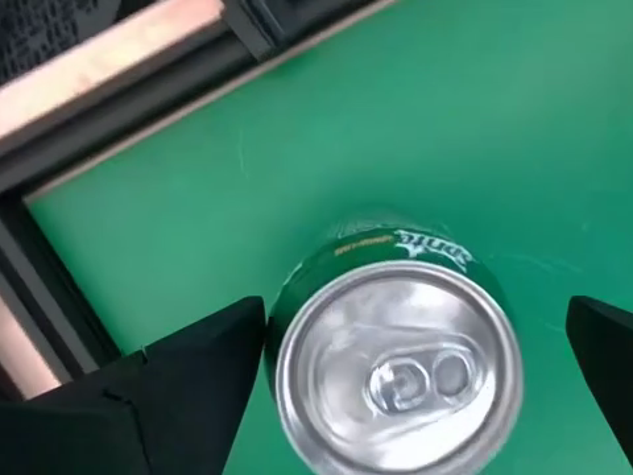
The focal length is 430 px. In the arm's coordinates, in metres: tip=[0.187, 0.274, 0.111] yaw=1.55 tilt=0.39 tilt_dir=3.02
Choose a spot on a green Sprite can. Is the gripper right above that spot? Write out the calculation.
Green Sprite can: at (394, 370)
Going straight down, the gripper lands at: (418, 315)
Error right in the image ≈ -0.007 m
Error up in the image ≈ -0.011 m
Image right, in the arm's axes = (cos(yaw), sin(yaw)) = (cos(1.55), sin(1.55)) = (0.021, 1.000)
Image up, in the arm's axes = (-sin(yaw), cos(yaw)) = (-1.000, 0.021)
Move = error right × image right + error up × image up = -0.007 × (0.021, 1.000) + (-0.011) × (-1.000, 0.021) = (0.011, -0.007) m
New position = tip + move = (0.187, 0.274) + (0.011, -0.007) = (0.198, 0.267) m
Distance to move = √(0.011² + (-0.007)²) = 0.013 m
Lined up (within 0.02 m)? 0.013 < 0.02, so yes
